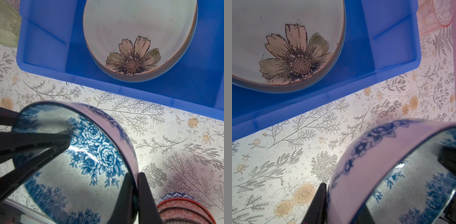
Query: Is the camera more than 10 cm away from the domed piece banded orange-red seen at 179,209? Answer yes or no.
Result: yes
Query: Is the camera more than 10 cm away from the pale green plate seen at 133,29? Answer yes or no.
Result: yes
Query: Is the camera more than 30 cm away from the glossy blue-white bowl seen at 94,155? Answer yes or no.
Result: no
